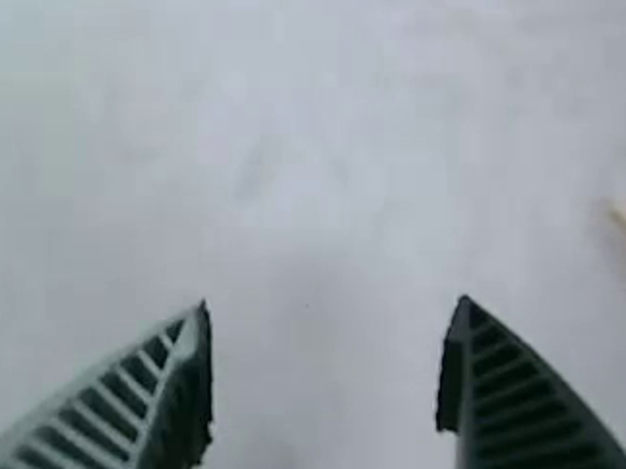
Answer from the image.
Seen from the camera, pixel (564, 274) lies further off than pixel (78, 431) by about two inches.
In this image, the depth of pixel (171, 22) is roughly seven inches.
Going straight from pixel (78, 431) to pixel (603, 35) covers five inches.
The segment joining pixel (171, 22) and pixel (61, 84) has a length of one inch.
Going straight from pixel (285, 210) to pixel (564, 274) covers two inches.
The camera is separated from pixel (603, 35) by seven inches.
